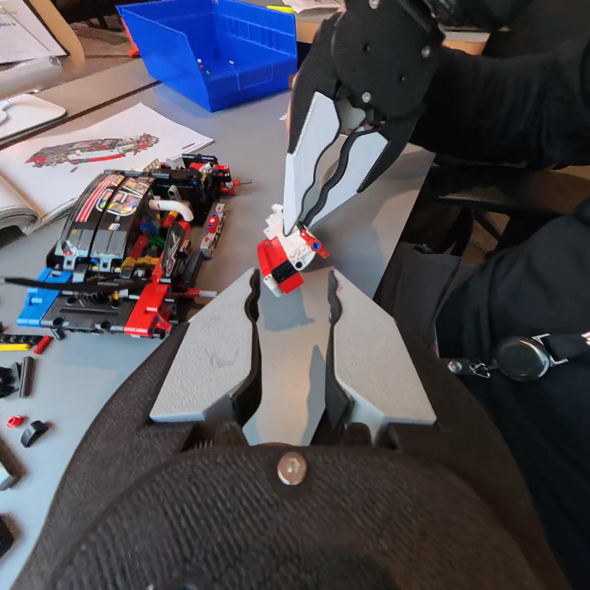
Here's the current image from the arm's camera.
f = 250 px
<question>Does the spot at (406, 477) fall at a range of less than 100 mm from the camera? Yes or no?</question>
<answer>yes</answer>
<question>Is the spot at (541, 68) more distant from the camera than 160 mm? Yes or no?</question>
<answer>yes</answer>
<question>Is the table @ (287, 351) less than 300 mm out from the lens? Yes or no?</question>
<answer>yes</answer>
